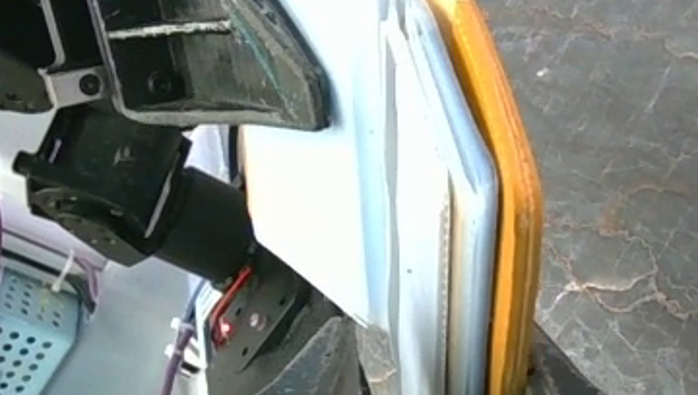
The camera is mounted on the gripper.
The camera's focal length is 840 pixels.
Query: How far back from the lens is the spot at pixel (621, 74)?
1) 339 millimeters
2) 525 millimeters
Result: 1
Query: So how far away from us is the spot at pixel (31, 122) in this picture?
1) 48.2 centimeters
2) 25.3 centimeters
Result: 1
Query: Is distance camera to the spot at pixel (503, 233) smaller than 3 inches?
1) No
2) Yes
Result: 1
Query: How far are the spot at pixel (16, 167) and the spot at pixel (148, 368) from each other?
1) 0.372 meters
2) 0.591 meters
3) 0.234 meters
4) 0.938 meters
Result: 3
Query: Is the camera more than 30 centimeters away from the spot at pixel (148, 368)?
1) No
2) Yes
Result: 2
